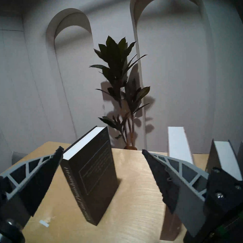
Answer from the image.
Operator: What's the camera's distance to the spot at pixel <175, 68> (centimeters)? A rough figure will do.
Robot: 138
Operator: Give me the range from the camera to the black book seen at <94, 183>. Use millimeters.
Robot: 305
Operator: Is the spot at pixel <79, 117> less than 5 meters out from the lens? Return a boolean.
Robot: True
